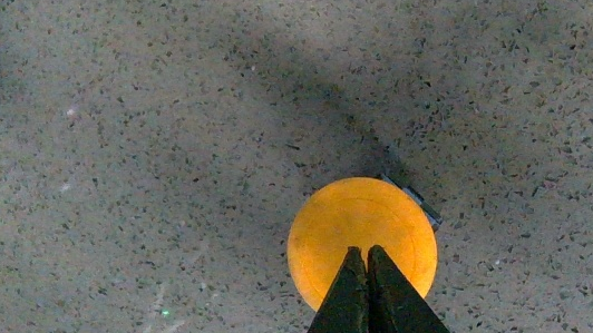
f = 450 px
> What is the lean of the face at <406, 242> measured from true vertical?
Approximately 77°.
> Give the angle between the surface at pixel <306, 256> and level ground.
Approximately 17°.
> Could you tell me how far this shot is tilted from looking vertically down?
Approximately 16°.
